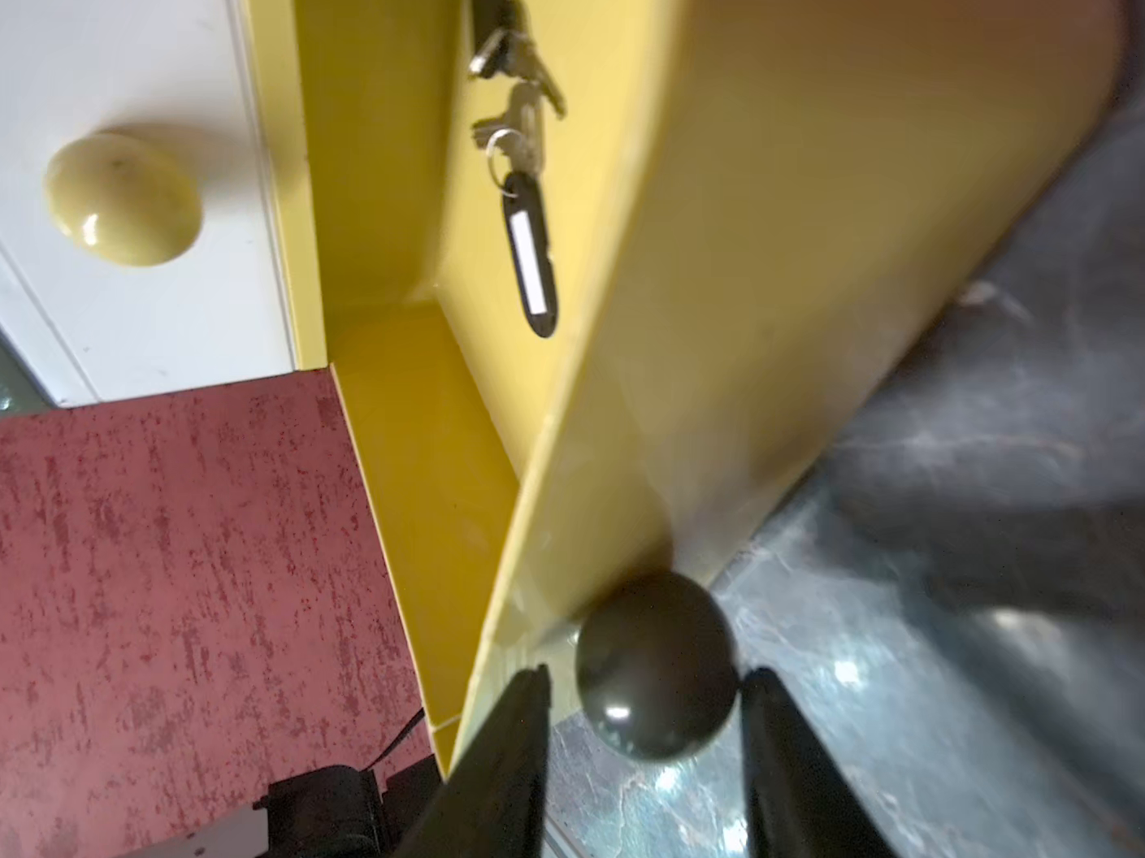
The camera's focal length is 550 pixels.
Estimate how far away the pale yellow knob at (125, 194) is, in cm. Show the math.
True size ≈ 2.7 cm
Edges: (98, 254), (148, 144)
Size in the image = √((148 − 98)² + (254 − 144)²) = 121 px
Distance = focal length × true size ÷ size in the image = 550 × 2.7 ÷ 121 = 12.3 cm
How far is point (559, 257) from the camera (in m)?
0.165
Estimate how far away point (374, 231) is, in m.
0.223
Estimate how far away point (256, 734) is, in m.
0.641
